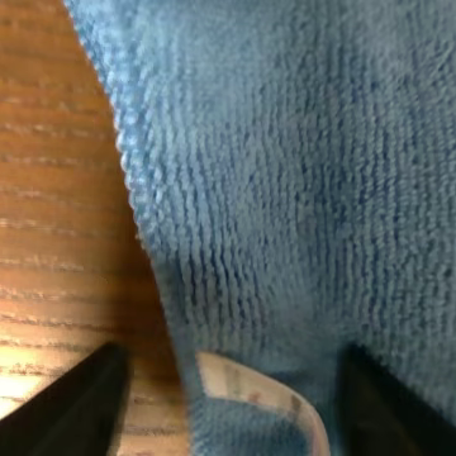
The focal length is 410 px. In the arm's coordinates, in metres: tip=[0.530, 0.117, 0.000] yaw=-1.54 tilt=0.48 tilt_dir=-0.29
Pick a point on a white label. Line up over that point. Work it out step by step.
White label: pixel (233, 381)
Where the gripper would land: (230, 376)
Gap right in the image ≈ 0.000 m
Gap up in the image ≈ -0.001 m
Image right, in the arm's axes = (cos(yaw), sin(yaw)) = (cos(-1.54), sin(-1.54)) = (0.031, -1.000)
Image up, in the arm's axes = (-sin(yaw), cos(yaw)) = (1.000, 0.031)
Move = gap right * image right + gap up * image up = 0.000 * (0.031, -1.000) + (-0.001) * (1.000, 0.031) = (-0.001, 0.000) m
Target = tip + move = (0.530, 0.117) + (-0.001, 0.000) = (0.529, 0.117) m
Distance to move = sqrt((-0.001)^2 + 0.000^2) = 0.001 m
Lined up already (within 0.02 m)? 0.001 < 0.02, so yes
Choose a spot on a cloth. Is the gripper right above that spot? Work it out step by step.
Cloth: pixel (380, 146)
Where the gripper would land: (230, 376)
Gap right in the image ≈ 0.031 m
Gap up in the image ≈ 0.052 m
Image right, in the arm's axes = (cos(yaw), sin(yaw)) = (cos(-1.54), sin(-1.54)) = (0.031, -1.000)
Image up, in the arm's axes = (-sin(yaw), cos(yaw)) = (1.000, 0.031)
Move = gap right * image right + gap up * image up = 0.031 * (0.031, -1.000) + 0.052 * (1.000, 0.031) = (0.053, -0.029) m
Target = tip + move = (0.530, 0.117) + (0.053, -0.029) = (0.583, 0.088) m
Distance to move = sqrt(0.053^2 + (-0.029)^2) = 0.060 m
Lined up (within 0.02 m)? 0.060 >= 0.02, so no
